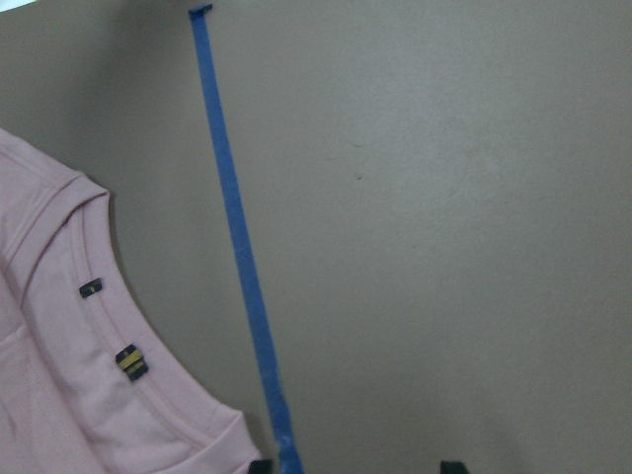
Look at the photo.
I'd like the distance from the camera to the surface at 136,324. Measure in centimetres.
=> About 24.7 centimetres.
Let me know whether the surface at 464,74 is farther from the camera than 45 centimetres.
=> Nope.
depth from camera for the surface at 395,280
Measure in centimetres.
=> About 23.9 centimetres.
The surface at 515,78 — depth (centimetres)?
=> About 27.3 centimetres.
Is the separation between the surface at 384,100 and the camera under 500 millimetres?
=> Yep.
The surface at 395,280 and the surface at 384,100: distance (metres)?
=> About 0.113 metres.
